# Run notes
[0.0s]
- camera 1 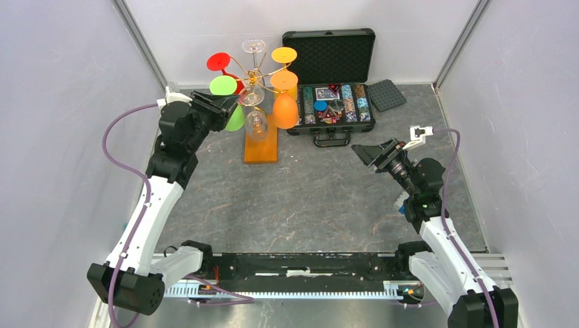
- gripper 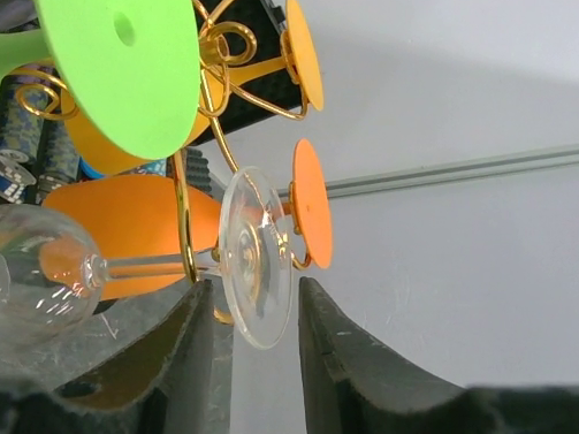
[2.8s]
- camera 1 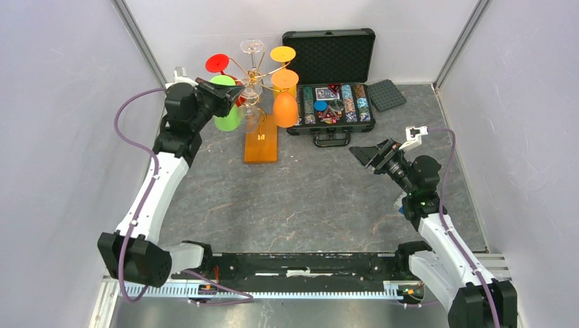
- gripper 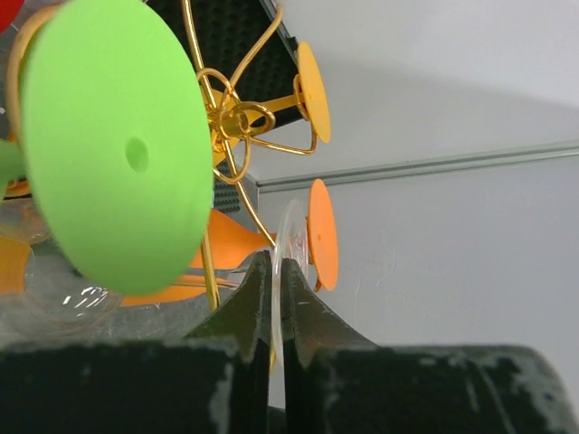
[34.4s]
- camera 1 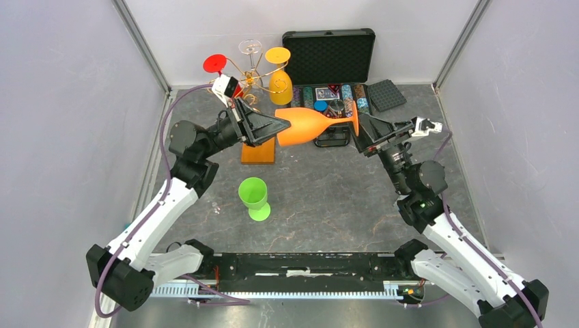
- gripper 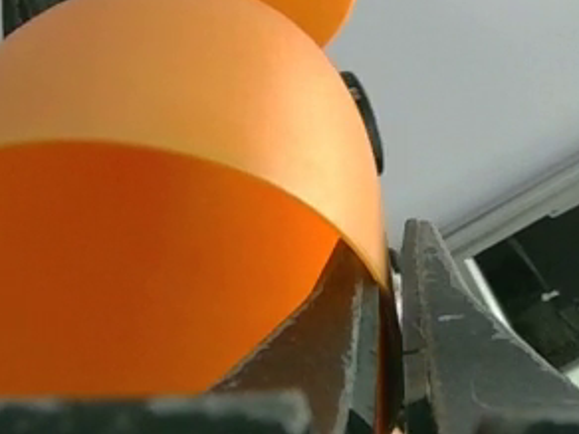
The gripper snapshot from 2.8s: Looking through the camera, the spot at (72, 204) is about 8.1 centimetres away.
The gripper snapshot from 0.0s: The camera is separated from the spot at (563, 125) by 83.1 centimetres.
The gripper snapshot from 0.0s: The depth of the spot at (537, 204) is 89.1 centimetres.
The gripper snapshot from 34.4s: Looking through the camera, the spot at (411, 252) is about 12.1 centimetres away.
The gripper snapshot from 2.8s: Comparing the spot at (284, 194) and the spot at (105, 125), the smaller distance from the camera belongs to the spot at (105, 125).
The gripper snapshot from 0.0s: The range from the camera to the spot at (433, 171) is 95.5 centimetres.
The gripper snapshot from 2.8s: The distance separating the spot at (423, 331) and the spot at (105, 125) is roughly 84.0 centimetres.
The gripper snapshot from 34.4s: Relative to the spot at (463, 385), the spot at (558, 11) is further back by 71.1 centimetres.
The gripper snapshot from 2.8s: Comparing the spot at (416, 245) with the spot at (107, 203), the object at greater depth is the spot at (416, 245).
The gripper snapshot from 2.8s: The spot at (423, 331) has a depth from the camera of 82.1 centimetres.
